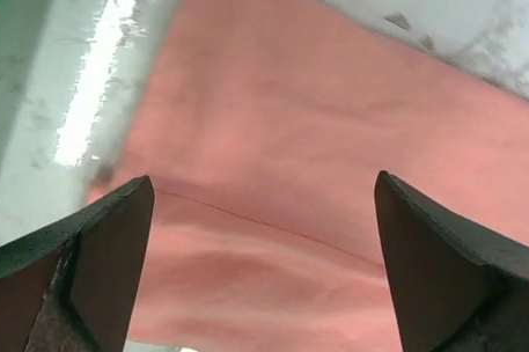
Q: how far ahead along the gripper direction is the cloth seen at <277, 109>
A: Around 2.8 inches forward.
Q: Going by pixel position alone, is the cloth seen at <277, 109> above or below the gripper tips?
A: In the picture, the cloth seen at <277, 109> is above the gripper tips.
